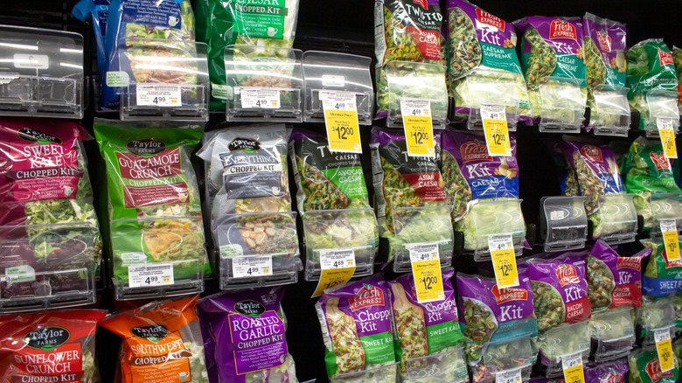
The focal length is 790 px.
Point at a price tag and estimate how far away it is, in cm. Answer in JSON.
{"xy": [341, 121], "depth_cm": 151.4}
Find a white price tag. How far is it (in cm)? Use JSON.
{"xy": [159, 95], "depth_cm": 137.1}
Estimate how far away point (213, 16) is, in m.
1.490
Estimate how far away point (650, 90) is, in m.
1.992
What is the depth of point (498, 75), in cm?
172.8
